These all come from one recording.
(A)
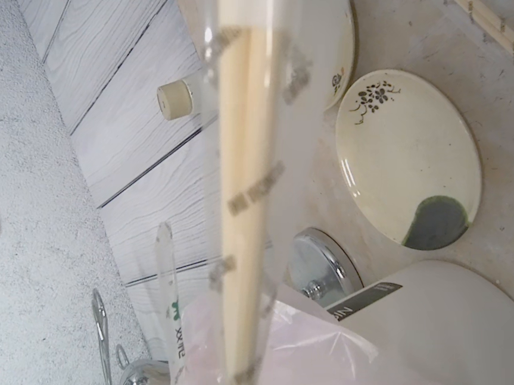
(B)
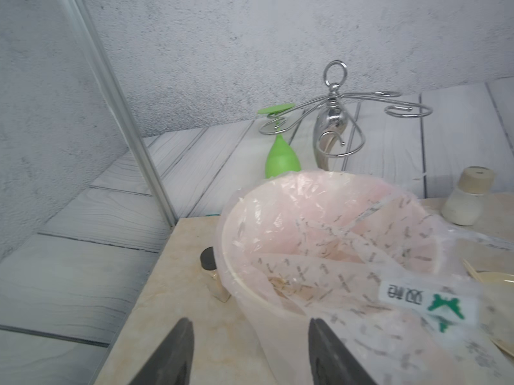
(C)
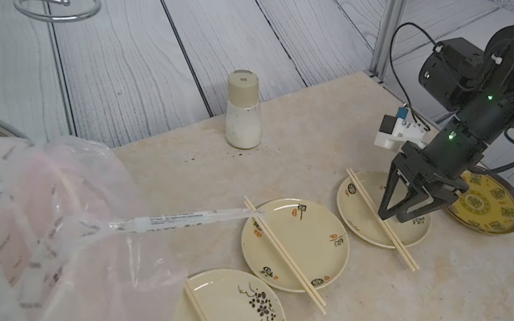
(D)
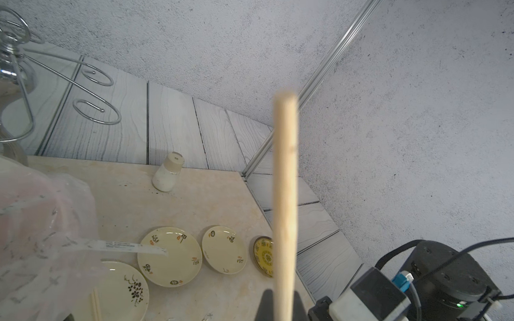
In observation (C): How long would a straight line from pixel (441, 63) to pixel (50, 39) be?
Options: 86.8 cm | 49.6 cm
49.6 cm
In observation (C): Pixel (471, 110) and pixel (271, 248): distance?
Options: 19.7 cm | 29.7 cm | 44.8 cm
29.7 cm
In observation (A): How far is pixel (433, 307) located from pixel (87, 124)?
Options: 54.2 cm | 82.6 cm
54.2 cm
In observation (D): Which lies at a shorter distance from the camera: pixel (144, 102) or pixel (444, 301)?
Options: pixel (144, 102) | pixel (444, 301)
pixel (444, 301)
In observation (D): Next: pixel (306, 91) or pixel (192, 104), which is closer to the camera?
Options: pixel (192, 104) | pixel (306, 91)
pixel (192, 104)
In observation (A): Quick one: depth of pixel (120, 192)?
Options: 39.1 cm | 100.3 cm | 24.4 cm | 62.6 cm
62.6 cm
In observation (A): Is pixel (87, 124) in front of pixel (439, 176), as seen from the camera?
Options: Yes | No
No
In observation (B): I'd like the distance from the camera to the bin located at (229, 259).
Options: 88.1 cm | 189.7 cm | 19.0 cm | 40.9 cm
19.0 cm
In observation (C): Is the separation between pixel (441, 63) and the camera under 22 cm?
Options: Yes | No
No
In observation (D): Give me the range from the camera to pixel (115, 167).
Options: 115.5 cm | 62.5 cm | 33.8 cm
62.5 cm
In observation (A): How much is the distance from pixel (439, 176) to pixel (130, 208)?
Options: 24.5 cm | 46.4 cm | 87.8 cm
46.4 cm
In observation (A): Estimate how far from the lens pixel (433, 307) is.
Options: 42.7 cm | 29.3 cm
29.3 cm
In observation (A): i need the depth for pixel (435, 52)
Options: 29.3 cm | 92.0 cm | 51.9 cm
29.3 cm
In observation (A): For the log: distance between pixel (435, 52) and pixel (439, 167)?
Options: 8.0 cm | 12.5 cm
8.0 cm
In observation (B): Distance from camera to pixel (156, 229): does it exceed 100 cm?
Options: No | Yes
No
